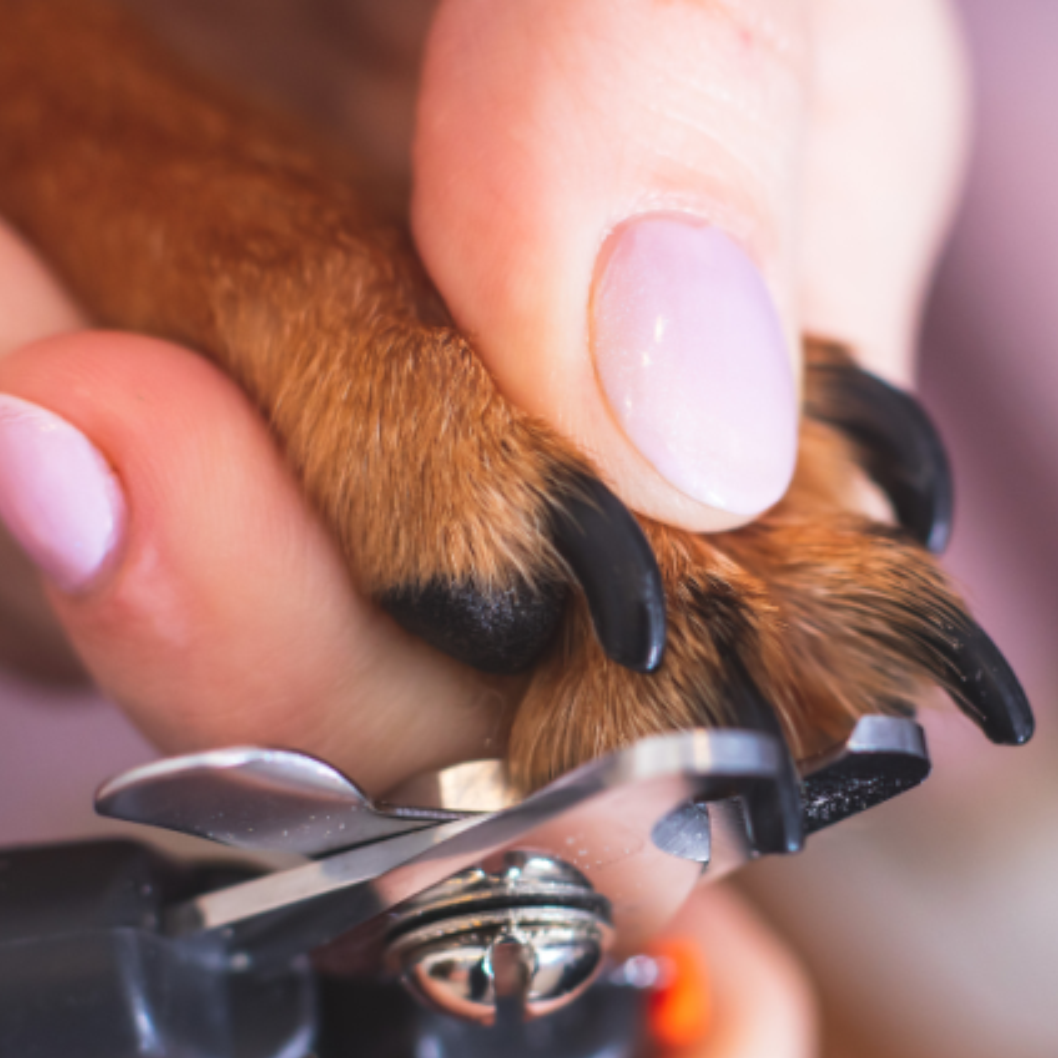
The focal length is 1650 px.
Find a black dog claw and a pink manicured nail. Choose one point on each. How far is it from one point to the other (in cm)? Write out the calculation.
Black dog claw: pixel (612, 575), depth ≈ 7.4 cm
Pink manicured nail: pixel (697, 363), depth ≈ 8.5 cm
Difference across the image ≈ 1.3 cm
Depth difference = 8.5 - 7.4 = 1.1 cm
Straight-line distance = sqrt(difference across the image^2 + depth difference^2) = sqrt(1.3^2 + 1.1^2) = 1.7 cm
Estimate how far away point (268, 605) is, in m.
0.082
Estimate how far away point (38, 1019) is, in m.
0.079
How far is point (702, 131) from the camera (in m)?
0.088
